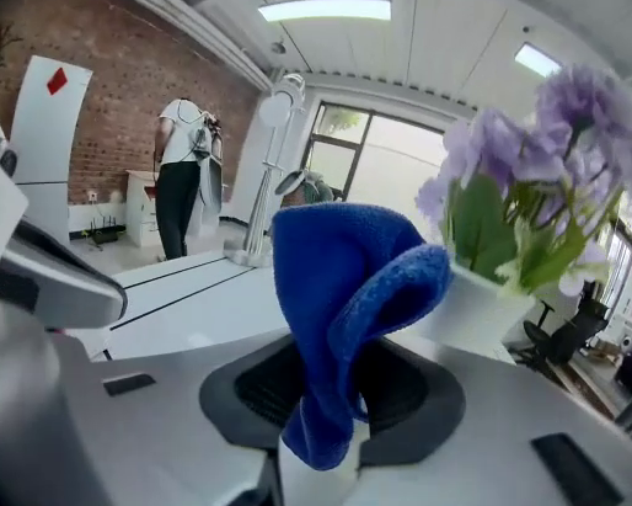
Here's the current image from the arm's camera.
| lens-to-point <225, 181> distance (centimeters) | 305 |
| Distance (point <336, 101>, the cloth near <339, 301>) (centimeters) | 362 |
| point <336, 101> z-depth (centimeters) | 259 |
| camera range to point <390, 283> (centimeters) | 7 |
